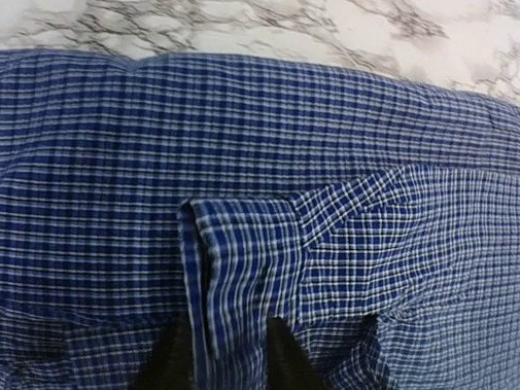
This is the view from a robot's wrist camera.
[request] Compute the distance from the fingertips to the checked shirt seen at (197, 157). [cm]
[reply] The separation between the fingertips and the checked shirt seen at (197, 157) measures 8.1 cm.
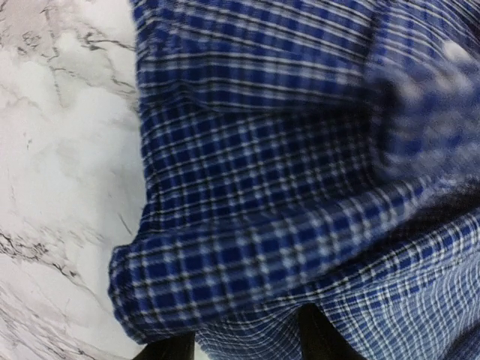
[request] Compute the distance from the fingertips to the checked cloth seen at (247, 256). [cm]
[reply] The separation between the fingertips and the checked cloth seen at (247, 256) measures 4.3 cm.
